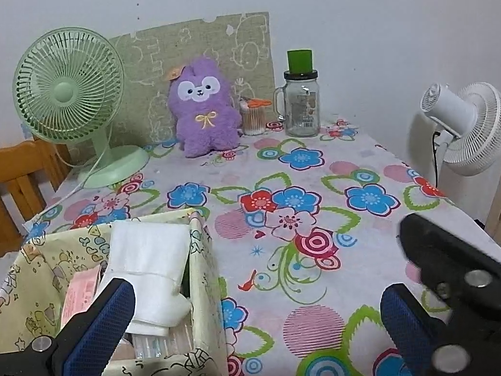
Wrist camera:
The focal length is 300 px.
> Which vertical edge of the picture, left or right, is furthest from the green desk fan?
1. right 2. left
1.
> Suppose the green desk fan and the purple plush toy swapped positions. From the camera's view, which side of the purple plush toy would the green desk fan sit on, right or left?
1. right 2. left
1.
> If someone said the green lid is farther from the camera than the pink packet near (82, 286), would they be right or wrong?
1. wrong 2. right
2.
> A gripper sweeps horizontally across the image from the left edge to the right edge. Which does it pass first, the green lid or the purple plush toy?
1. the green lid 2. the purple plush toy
2.
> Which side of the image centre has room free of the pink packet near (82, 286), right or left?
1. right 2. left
1.
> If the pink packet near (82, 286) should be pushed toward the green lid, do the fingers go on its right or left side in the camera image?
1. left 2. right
1.
